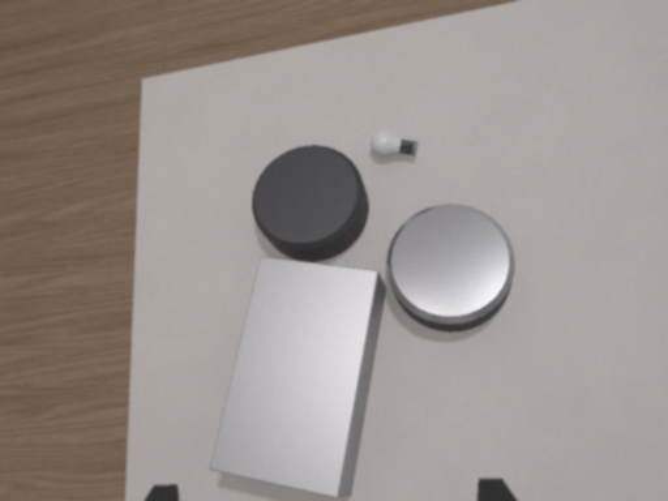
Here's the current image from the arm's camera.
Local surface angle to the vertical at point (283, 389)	90°
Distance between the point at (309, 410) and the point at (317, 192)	6.1 inches
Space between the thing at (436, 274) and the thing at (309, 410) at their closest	0.2 inches
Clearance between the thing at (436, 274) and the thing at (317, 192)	1.2 inches
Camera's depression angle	67°
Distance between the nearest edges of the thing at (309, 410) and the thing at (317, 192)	0.5 inches
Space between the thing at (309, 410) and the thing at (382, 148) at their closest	4.0 inches
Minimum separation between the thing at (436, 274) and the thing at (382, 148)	2.1 inches
